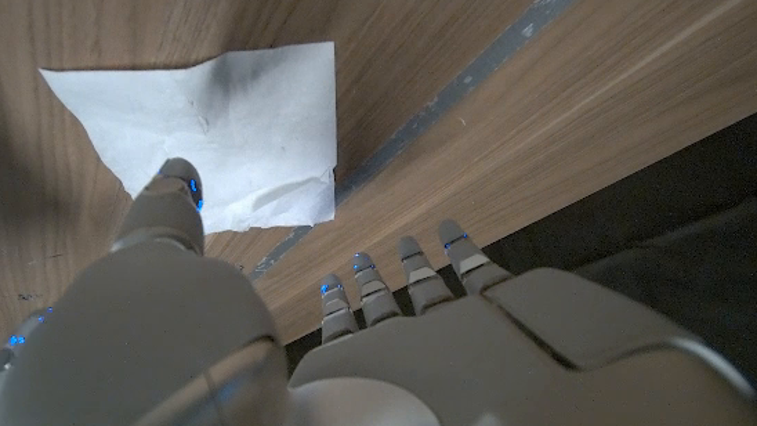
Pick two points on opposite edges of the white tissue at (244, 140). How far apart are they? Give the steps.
Physical span ~ 15.0 cm
Endpoints: (98, 154), (334, 132)
Span in pixels = sqrt((334 - 98)**2 + (154 - 132)**2) = 237 px
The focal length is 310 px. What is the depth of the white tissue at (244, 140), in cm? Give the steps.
Distance = focal length * physical span / span in pixels = 310 * 15.0 / 237 = 19.6 cm
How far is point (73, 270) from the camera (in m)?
0.321
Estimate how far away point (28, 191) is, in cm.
22.0
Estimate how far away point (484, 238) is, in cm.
41.6
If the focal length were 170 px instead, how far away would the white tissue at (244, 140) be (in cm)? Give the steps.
Distance = focal length * physical span / span in pixels = 170 * 15.0 / 237 = 10.8 cm
